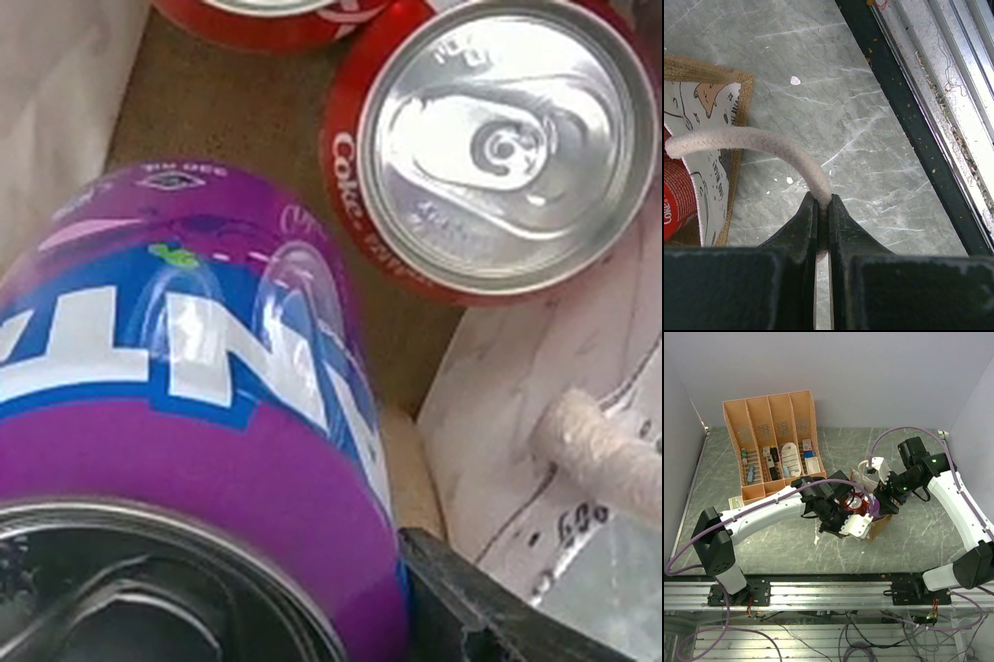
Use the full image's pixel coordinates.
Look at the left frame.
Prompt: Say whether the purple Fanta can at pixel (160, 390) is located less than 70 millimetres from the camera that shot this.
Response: no

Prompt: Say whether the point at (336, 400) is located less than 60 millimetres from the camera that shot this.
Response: no

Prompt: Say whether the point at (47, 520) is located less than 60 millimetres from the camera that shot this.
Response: no

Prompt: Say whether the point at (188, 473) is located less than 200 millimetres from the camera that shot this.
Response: yes

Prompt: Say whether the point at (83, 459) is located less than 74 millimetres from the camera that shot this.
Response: no

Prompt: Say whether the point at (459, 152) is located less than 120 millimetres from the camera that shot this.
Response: no

